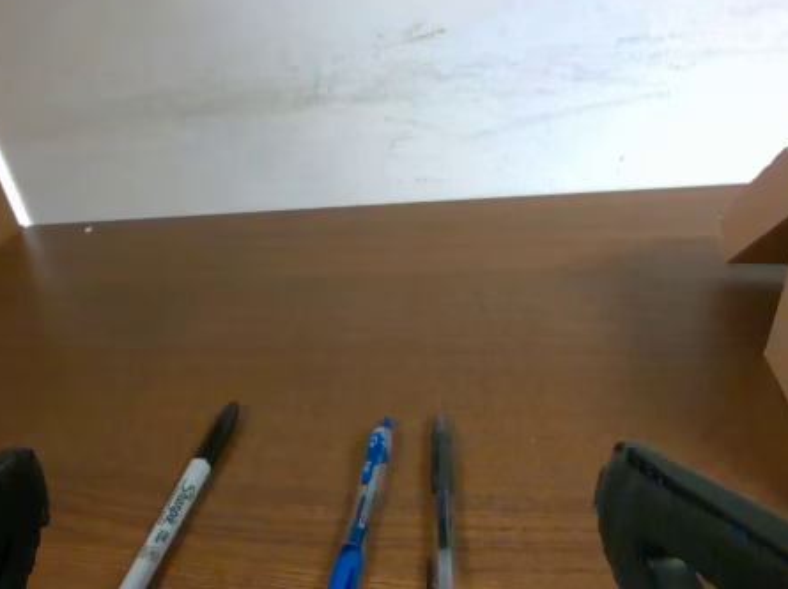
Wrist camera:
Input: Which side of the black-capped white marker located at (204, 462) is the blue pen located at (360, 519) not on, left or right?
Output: Left.
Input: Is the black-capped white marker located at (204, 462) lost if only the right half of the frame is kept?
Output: Yes.
